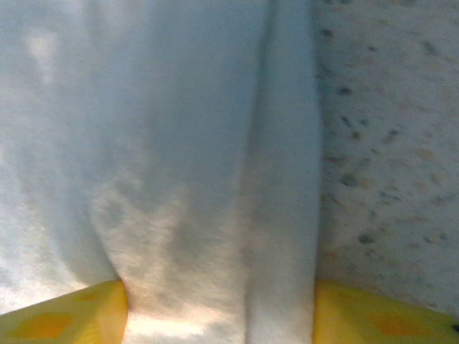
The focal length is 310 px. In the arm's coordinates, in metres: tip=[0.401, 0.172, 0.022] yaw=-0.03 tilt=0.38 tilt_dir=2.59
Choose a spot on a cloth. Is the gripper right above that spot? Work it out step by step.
Cloth: at (140, 129)
Going straight down, the gripper lands at: (219, 289)
Offset right in the picture ≈ -0.024 m
Offset up in the picture ≈ 0.049 m
Picture right, in the arm's axes = (cos(yaw), sin(yaw)) = (cos(-0.03), sin(-0.03)) = (1.000, -0.030)
Picture up, in the arm's axes = (-sin(yaw), cos(yaw)) = (0.030, 1.000)
Move = offset right × picture right + offset up × picture up = -0.024 × (1.000, -0.030) + 0.049 × (0.030, 1.000) = (-0.023, 0.050) m
Target = tip + move = (0.401, 0.172) + (-0.023, 0.050) = (0.378, 0.222) m
Length of the move = √((-0.023)² + 0.050²) = 0.055 m
Lined up (within 0.02 m)? 0.055 ≥ 0.02, so no
